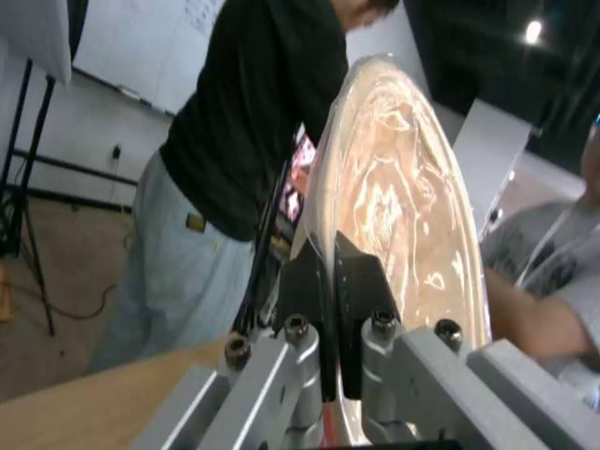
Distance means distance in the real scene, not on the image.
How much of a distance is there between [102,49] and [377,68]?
2.342m

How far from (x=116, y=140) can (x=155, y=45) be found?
0.609 metres

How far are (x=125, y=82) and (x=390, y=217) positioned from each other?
7.925 ft

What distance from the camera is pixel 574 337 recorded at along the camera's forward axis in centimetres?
58.1

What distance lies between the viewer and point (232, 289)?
0.851 metres

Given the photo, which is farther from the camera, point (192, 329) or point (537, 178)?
point (537, 178)

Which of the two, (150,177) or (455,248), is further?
(150,177)

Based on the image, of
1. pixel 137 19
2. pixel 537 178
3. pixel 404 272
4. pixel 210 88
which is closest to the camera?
pixel 404 272

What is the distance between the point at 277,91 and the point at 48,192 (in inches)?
88.09

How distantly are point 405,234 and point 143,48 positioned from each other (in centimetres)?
242.1

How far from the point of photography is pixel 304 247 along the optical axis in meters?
0.138

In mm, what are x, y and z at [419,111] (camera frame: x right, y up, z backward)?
(80, 59, -201)

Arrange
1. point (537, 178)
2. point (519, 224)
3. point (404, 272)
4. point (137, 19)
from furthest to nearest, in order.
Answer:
point (537, 178) → point (137, 19) → point (519, 224) → point (404, 272)

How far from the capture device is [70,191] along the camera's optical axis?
221.6 cm

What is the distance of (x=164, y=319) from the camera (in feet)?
2.664

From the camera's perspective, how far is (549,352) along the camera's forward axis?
59.7 cm

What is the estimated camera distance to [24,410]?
408 mm

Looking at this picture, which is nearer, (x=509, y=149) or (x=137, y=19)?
(x=137, y=19)

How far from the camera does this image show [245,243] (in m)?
0.848

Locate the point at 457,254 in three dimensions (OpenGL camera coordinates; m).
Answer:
(0.110, -0.012, -0.211)

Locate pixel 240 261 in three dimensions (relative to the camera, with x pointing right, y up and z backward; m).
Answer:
(-0.160, -0.064, -0.850)

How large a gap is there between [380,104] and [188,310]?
73.7 centimetres

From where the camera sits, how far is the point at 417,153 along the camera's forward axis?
0.676ft
